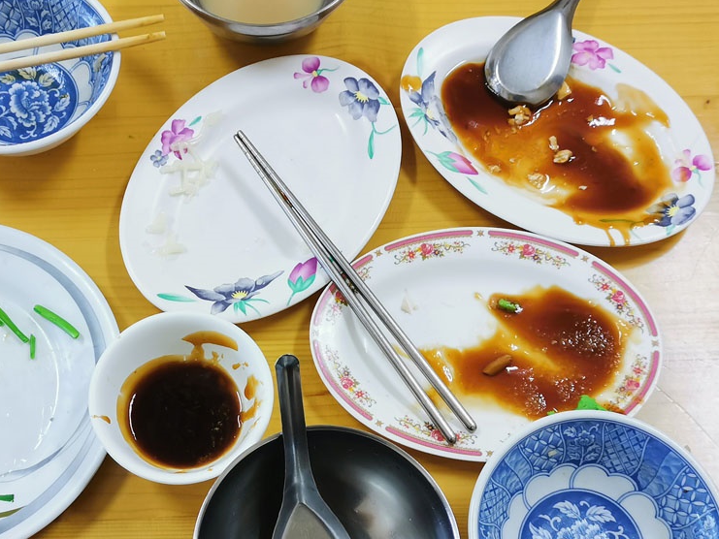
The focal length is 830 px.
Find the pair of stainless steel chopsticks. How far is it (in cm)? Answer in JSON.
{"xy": [361, 300], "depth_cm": 47.8}
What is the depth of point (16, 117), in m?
0.531
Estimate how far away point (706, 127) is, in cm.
52.3
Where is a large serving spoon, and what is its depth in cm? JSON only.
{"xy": [310, 533], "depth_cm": 42.2}
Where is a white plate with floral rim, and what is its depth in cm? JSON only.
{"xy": [465, 320], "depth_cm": 48.4}
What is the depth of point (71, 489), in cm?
44.7
